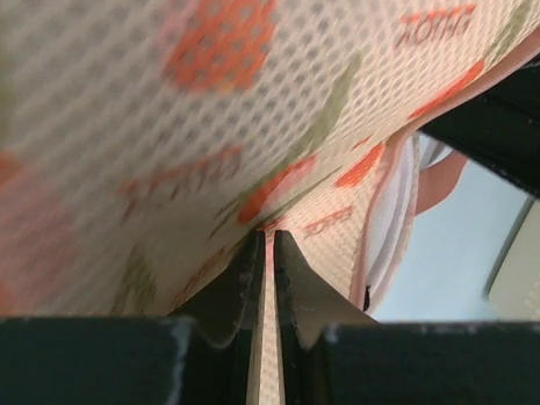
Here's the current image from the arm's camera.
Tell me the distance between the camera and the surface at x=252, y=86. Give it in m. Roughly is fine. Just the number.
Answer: 0.07
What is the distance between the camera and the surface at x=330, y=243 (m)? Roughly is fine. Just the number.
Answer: 0.15
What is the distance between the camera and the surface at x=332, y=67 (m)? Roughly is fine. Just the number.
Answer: 0.08
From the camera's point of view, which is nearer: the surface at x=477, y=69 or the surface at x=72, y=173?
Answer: surface at x=72, y=173
